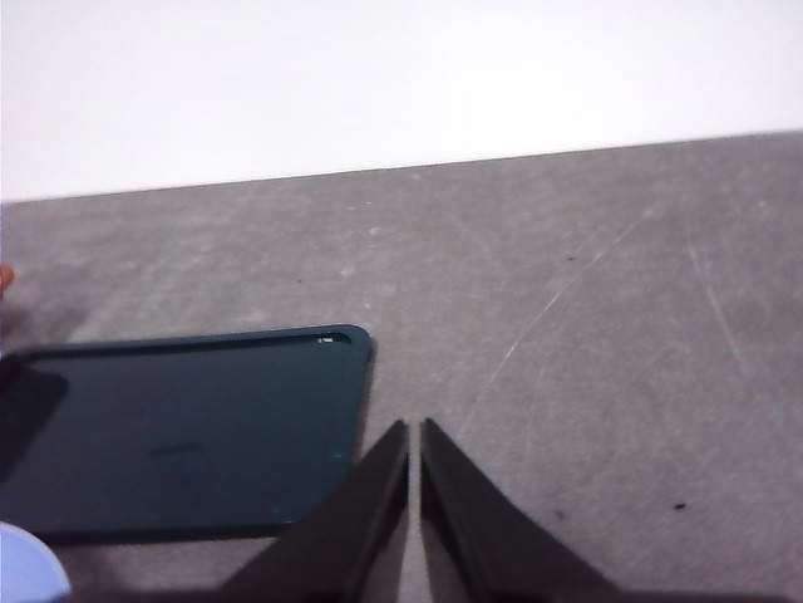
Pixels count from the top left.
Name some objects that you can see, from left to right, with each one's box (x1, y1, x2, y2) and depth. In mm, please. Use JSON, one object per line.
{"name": "light blue round object", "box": [0, 523, 70, 603], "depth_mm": 236}
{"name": "orange object", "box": [0, 264, 14, 293], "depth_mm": 411}
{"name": "black tray", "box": [0, 325, 370, 541], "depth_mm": 321}

